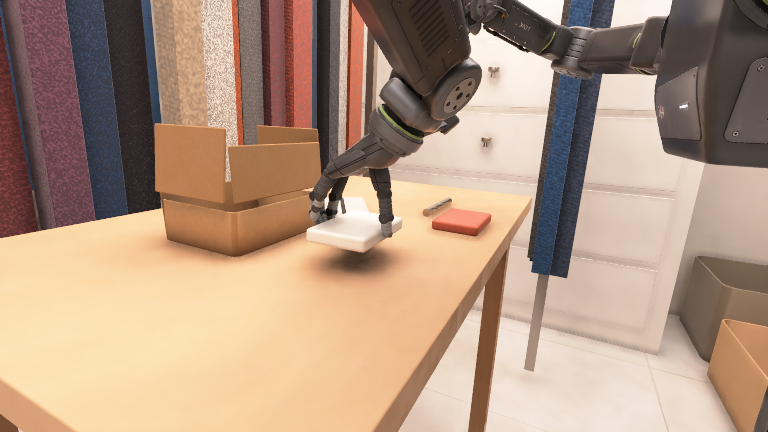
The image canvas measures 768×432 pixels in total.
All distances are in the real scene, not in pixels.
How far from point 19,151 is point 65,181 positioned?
7.8 cm

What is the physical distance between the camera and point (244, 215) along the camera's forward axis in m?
0.483

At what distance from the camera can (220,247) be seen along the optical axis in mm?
489

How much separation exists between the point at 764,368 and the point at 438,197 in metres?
1.620

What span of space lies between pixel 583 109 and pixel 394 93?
41.37 inches

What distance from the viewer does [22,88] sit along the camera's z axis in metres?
0.629

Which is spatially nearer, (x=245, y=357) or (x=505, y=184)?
(x=245, y=357)

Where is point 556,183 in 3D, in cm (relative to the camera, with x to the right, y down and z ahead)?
(56.7, -10.7, 125.1)

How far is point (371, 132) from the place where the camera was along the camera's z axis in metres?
0.411

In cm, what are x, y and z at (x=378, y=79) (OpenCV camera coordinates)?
(-2.9, -72.7, 202.7)

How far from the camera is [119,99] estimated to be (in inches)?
30.72

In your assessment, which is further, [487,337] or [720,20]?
[487,337]

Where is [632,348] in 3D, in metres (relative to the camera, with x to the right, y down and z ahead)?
(1.135, 0.605, 1.739)

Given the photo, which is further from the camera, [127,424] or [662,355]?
[662,355]

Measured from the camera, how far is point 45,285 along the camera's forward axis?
1.271 feet

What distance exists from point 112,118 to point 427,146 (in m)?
1.451

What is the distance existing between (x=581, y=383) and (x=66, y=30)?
72.25 inches

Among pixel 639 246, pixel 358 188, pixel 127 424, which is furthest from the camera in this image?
pixel 639 246

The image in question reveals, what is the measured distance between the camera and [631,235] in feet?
5.411

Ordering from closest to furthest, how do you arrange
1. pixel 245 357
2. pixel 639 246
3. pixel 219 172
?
pixel 245 357, pixel 219 172, pixel 639 246

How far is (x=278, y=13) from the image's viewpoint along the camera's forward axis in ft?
3.482

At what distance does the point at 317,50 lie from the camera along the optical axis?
4.105 ft

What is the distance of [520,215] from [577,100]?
619mm
